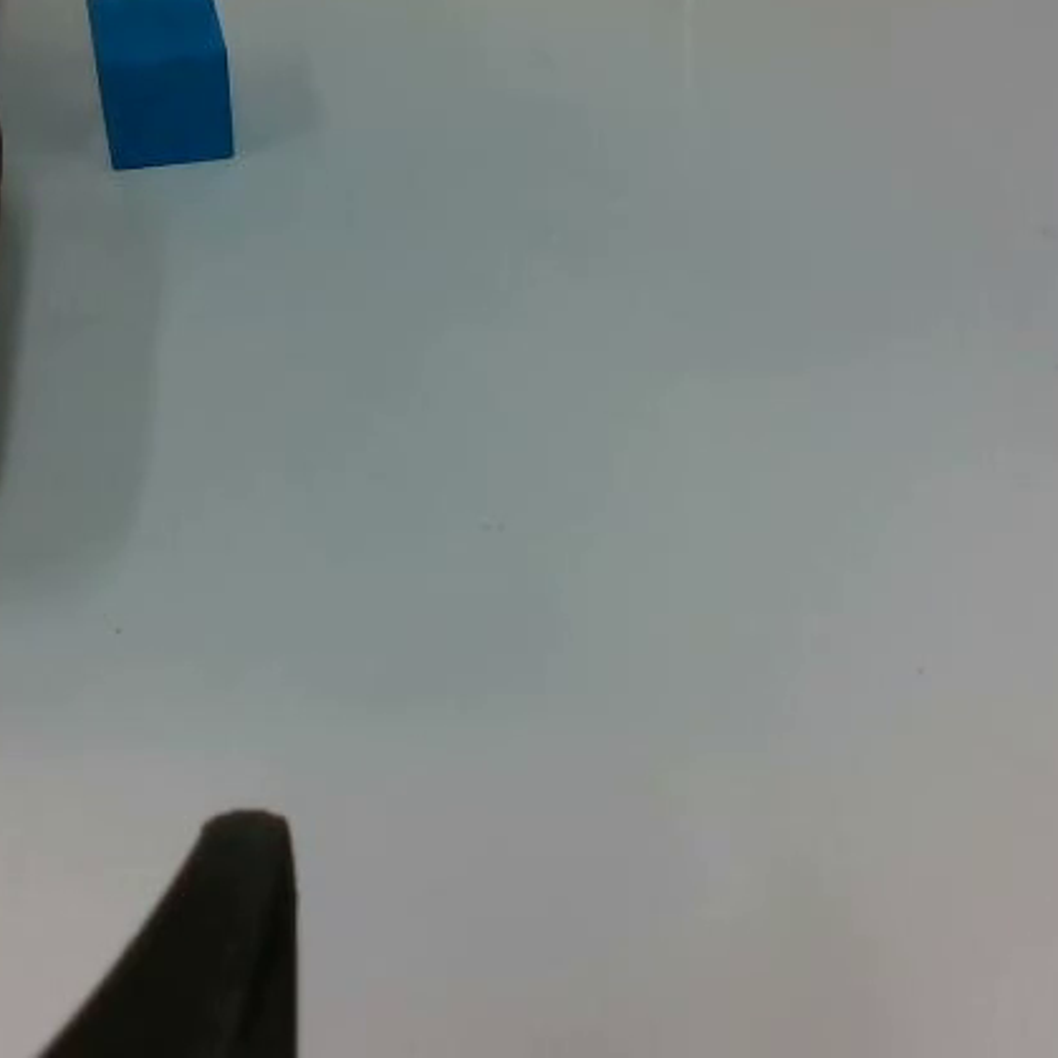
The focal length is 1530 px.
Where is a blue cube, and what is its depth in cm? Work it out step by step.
Pixel: (155, 36)
Endpoints: (100, 83), (226, 65)
Apparent span = sqrt((226 - 100)^2 + (83 - 65)^2) = 127 px
Actual span: about 4.7 cm
Distance from the camera = focal length * actual span / apparent span = 1530 * 4.7 / 127 = 56.6 cm
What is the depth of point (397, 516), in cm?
49.7
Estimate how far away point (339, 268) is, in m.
0.575
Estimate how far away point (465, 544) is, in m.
0.491
